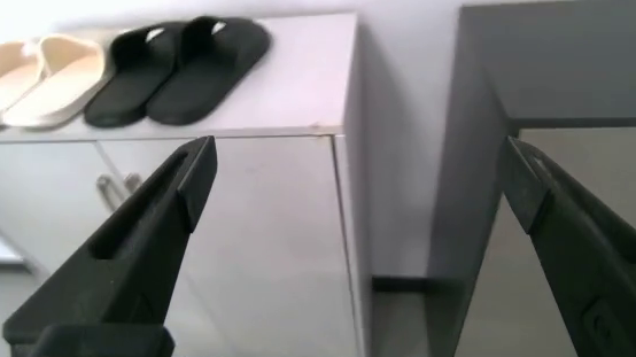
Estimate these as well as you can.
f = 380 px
For the spot at (385, 22) and the spot at (417, 326), whose distance to the camera is larger?
The spot at (417, 326).
Where along the depth axis is the spot at (24, 0), counting from the camera (centimetres)? Round it.
69 centimeters.
Which of these two is further from the camera: the spot at (5, 285), the spot at (240, 157)?
The spot at (5, 285).
Camera-to-spot at (268, 155) range (centimetres)? Round it.
48 centimeters.
For the log: distance between the spot at (268, 155) and the spot at (417, 326) (centimetres)? Round it.
86 centimeters.
The spot at (226, 139) from the spot at (24, 0), distance (centimetres)? Round it.
56 centimeters.
Estimate how far from the lens the spot at (226, 139) is. (in centimetres) Round it.
46 centimeters.
